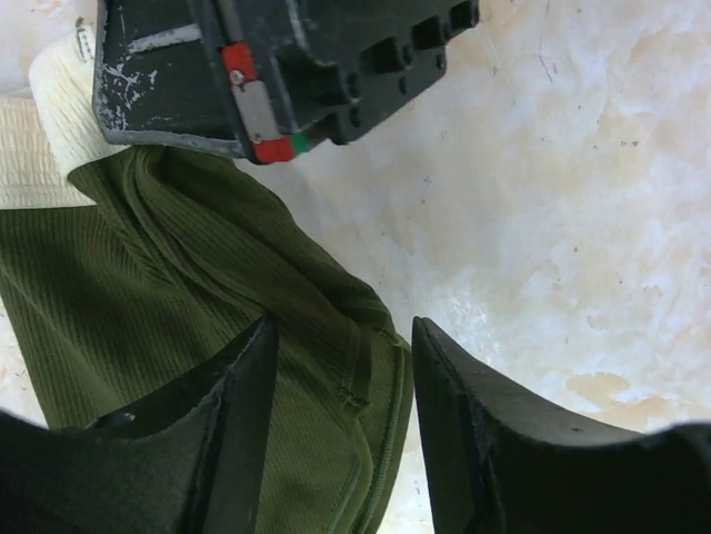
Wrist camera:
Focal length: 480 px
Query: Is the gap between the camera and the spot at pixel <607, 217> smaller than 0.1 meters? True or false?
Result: False.
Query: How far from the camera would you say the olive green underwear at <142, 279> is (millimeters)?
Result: 165 millimeters.
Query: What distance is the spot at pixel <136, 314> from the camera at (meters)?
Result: 0.167 meters.
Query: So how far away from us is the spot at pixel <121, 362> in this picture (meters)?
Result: 0.161 meters.
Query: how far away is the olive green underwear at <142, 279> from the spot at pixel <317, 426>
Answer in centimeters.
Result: 8.5 centimeters.
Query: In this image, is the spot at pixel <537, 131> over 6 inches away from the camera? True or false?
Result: True.
